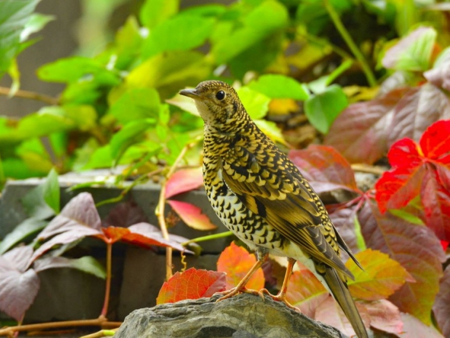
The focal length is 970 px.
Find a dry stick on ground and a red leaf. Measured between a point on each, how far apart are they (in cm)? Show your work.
Dry stick on ground: pixel (24, 328), depth ≈ 91.8 cm
Red leaf: pixel (408, 255), depth ≈ 91.9 cm
Gap across the image ≈ 37.2 cm
Depth gap = 91.9 − 91.8 = 0.1 cm
Total distance = √(gap across the image² + depth gap²) = √(37.2² + 0.1²) = 37.2 cm
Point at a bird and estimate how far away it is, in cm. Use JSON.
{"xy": [267, 199], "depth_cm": 80.4}
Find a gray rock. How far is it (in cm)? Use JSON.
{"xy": [229, 333], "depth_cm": 72.0}
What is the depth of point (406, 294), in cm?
91.0
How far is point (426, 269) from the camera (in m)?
0.907
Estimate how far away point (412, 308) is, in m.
0.906
